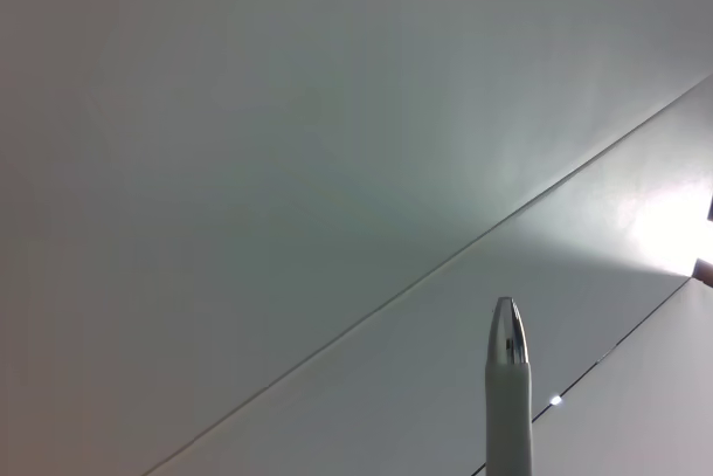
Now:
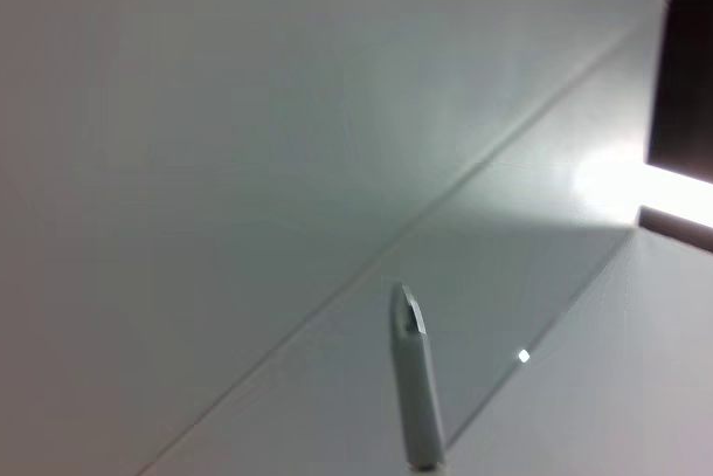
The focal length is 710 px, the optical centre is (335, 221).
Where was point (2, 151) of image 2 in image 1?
[99, 112]
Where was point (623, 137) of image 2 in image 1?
[691, 182]
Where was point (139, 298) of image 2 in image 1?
[203, 277]
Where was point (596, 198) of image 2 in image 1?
[657, 241]
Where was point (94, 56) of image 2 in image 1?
[197, 31]
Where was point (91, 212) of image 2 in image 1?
[172, 184]
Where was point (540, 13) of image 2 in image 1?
[628, 44]
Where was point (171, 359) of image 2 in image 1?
[223, 342]
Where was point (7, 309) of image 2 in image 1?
[80, 269]
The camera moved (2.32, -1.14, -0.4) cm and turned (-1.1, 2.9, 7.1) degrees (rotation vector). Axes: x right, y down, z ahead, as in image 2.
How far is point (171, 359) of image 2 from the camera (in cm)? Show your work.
Same point in image 1: (223, 342)
Lens distortion: small
Corrected for the turn = (223, 342) rotated by (1.1, -2.9, -7.1) degrees = (201, 344)
Disparity in x = 201 - 171 = 30 px
Pixels from centre = 201 - 335 = -134 px
Depth = (focal length × move right - pixels from centre × move ahead) / disparity = (710 × 2.32 - (-134) × (-0.4)) / 30 = (1647.2 - 53.6) / 30 = 1593.6 / 30 = 53.1 cm
